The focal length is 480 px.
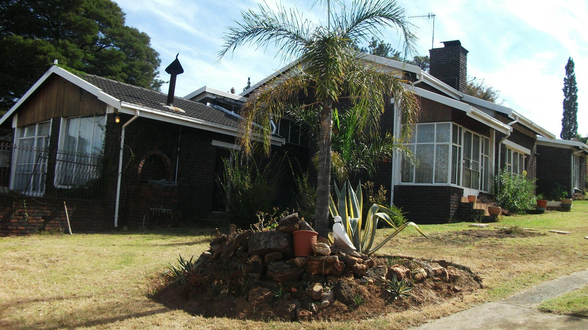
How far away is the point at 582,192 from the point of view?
24.5m

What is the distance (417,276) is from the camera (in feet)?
20.4

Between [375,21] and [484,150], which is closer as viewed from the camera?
[375,21]

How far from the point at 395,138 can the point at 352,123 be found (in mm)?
1798

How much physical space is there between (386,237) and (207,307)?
545cm

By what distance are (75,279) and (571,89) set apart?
1977 inches

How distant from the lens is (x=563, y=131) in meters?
46.5

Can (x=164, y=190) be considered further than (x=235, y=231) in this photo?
Yes

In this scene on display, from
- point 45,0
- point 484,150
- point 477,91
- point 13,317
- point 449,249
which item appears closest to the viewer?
point 13,317

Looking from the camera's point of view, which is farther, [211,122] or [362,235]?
[211,122]

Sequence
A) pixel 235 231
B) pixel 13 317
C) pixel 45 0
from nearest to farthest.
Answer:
pixel 13 317, pixel 235 231, pixel 45 0

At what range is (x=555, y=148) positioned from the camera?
2248cm

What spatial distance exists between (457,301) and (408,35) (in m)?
4.36

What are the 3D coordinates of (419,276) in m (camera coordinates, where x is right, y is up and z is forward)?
(1.63, -1.45, 6.21)

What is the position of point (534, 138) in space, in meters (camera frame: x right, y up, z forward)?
(10.39, 1.13, 20.69)

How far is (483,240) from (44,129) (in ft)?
44.4

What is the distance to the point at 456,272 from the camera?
21.8 feet

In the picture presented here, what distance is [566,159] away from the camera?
72.6 feet

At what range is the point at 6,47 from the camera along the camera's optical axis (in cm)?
2402

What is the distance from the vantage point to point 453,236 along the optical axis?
10.4 m

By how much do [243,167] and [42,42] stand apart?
18177 mm

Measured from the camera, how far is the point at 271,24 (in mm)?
7801

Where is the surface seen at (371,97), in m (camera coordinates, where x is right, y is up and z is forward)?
(1.25, 1.09, 7.71)
